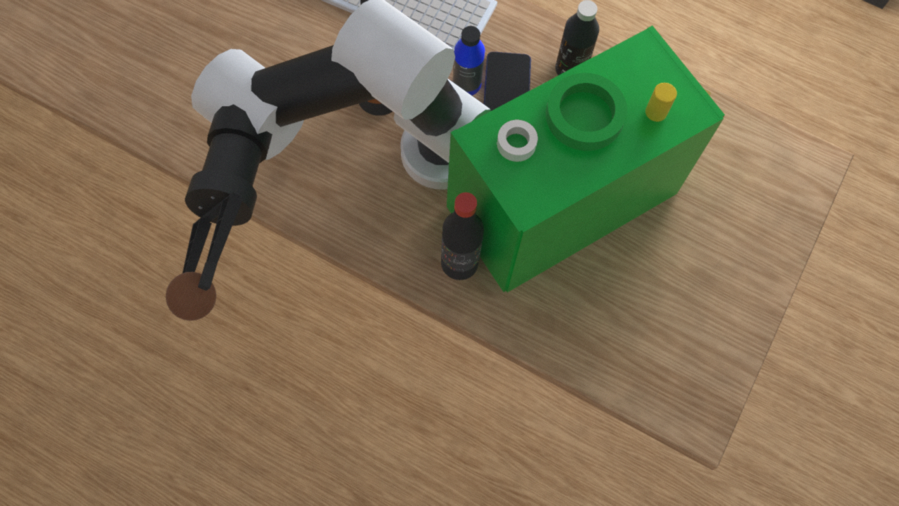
How far from the camera would you say the bottle @ (468,60) is? Tell me briefly.

The depth is 1.44 meters.

What's the camera's distance to the ball @ (189,297)? Tell me briefly.

Roughly 1.02 meters from the viewpoint.

Quick one: depth of point (869,201)? Tell me briefly.

2.29 meters.

Estimate depth: point (782,70). Tell me briefly.

Close to 2.42 meters.

Quick one: depth of point (589,35)? Tell me briefly.

About 1.44 meters.

in the picture how much farther away point (541,0) is than point (437,24)
Tell me briefly.

Estimated 0.91 meters.

Please compute the straight-line distance between the bottle @ (468,60) and point (869,201). Tell me briefly.

roughly 1.35 meters

Between point (463,60) and point (247,457), which is further from where the shot was taken? Tell me briefly.

point (247,457)

